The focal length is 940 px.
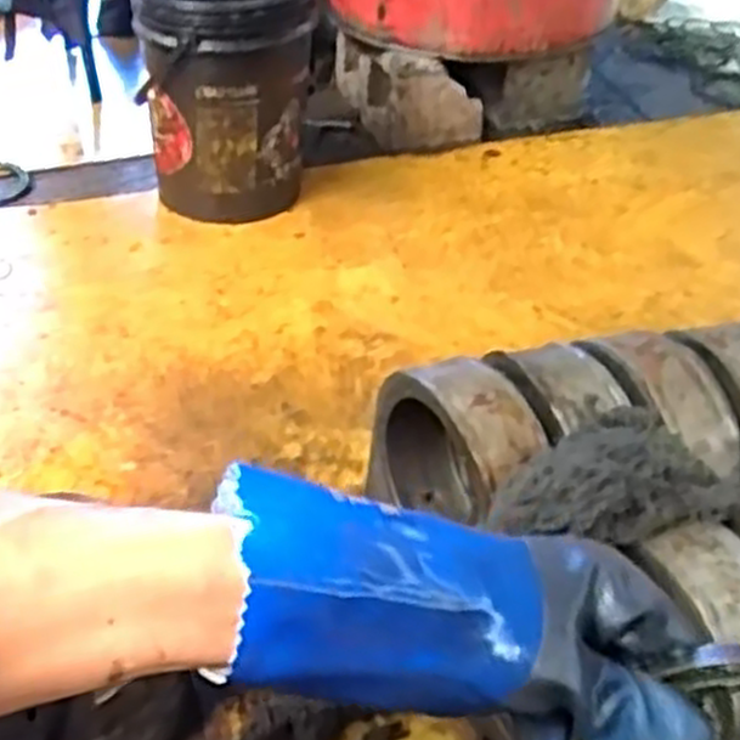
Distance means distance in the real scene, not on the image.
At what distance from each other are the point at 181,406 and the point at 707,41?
1937mm

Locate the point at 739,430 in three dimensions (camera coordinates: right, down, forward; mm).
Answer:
(360, 63, 1014)

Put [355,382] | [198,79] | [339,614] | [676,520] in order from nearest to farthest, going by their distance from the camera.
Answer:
[339,614] → [676,520] → [355,382] → [198,79]

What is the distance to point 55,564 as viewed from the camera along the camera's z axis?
344 mm

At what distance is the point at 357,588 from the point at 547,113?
6.389 feet

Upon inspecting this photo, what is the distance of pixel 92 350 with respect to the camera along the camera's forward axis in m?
1.399

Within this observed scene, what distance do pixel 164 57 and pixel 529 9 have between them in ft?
2.297

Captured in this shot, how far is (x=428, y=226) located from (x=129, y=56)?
1.206m

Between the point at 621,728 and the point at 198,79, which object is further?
the point at 198,79

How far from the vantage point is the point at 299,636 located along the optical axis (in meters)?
0.327

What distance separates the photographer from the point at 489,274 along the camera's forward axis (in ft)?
5.413

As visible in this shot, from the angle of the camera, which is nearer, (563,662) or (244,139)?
(563,662)

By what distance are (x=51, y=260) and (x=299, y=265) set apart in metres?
0.433

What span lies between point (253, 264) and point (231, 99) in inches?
10.82

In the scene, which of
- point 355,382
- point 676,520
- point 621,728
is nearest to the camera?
point 621,728

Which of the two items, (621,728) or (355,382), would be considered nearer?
(621,728)

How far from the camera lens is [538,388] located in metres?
0.981

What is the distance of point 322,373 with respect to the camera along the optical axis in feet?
4.608

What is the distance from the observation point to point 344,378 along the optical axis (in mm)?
1400

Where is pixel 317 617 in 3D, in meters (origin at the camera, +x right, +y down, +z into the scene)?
(-0.019, 0.087, 0.327)

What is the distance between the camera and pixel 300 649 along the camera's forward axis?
0.329 metres

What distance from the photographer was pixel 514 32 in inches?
72.63

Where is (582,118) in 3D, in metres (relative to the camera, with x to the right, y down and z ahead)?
(0.453, -0.552, 2.215)
